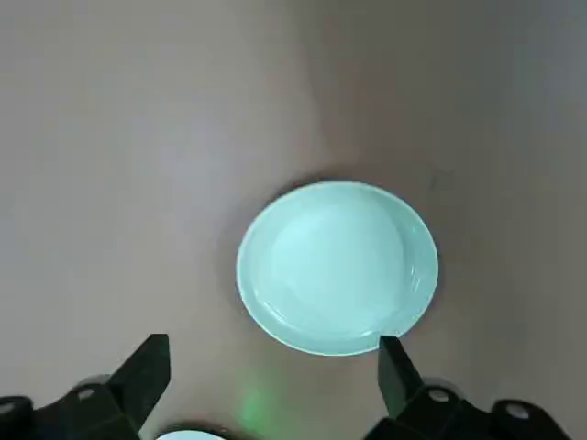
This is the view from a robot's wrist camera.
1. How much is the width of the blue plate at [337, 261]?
19.4 centimeters
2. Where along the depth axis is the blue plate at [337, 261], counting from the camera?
35.8 centimeters
